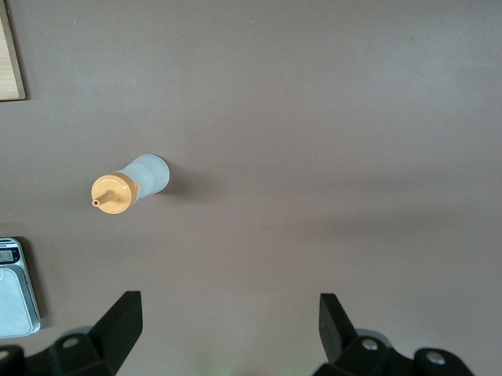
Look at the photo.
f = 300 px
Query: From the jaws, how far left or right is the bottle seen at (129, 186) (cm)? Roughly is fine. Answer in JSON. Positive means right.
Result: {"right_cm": -15}
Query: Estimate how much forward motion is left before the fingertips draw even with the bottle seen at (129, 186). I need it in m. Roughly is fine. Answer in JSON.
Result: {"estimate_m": 0.23}
